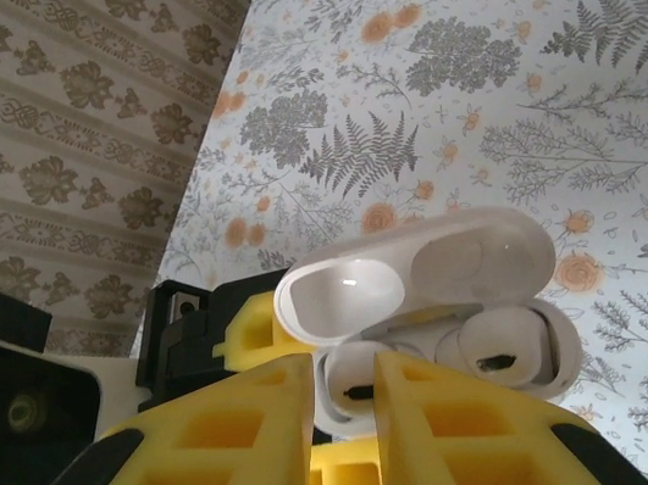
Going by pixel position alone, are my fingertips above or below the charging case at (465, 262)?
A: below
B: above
A: below
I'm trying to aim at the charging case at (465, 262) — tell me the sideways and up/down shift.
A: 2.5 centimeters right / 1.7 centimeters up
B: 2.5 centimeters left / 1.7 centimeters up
A: 2.5 centimeters right / 1.7 centimeters up
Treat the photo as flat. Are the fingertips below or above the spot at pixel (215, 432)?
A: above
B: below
A: above
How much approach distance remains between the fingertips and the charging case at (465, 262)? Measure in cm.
1.2 centimeters.
